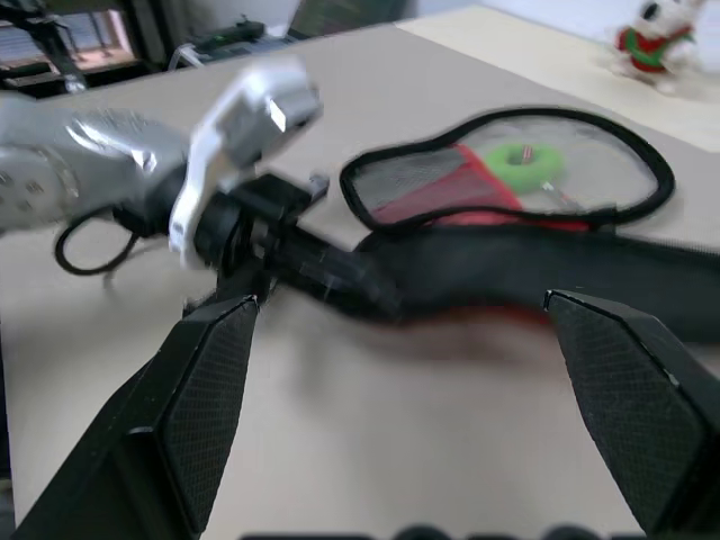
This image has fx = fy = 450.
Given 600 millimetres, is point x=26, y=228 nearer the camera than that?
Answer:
yes
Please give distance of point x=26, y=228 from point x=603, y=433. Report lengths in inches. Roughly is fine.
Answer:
about 11 inches
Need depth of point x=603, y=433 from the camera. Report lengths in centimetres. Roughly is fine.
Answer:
about 8 centimetres
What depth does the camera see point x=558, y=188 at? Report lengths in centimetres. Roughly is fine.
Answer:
about 38 centimetres
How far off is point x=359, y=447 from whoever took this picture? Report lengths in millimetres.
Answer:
about 220 millimetres
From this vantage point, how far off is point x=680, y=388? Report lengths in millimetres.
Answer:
about 63 millimetres
